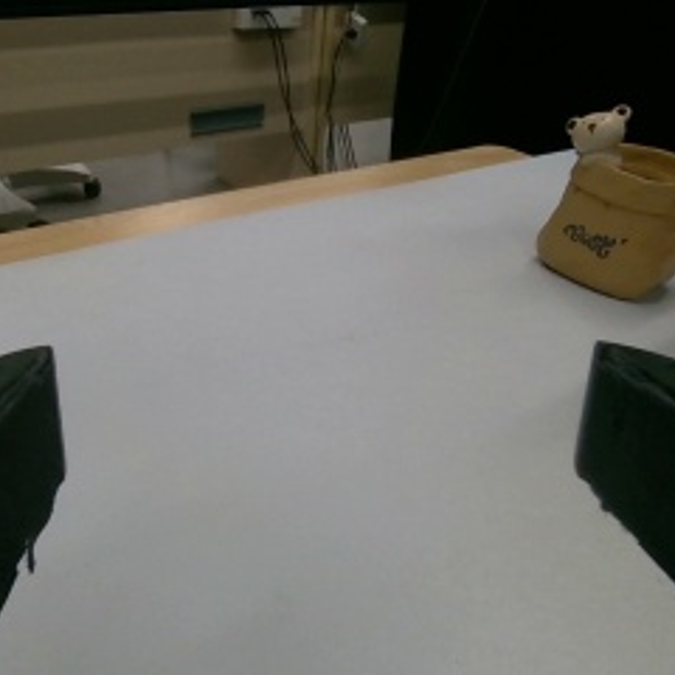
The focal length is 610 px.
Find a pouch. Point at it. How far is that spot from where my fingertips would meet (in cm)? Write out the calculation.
Where the fingertips would meet: pixel (305, 378), depth ≈ 11.4 cm
Pouch: pixel (628, 217), depth ≈ 35.5 cm
Ahead = object depth − fingertip depth = 35.5 − 11.4 = 24.1 cm
Right of the fingertips ≈ 21.0 cm
Down from the fingertips ≈ -7.8 cm
Total distance = √(ahead² + right² + down²) = √(24.1² + 21.0² + (-7.8)²) = 32.9 cm
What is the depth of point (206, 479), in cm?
25.2
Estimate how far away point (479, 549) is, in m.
0.23
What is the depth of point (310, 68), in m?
1.54
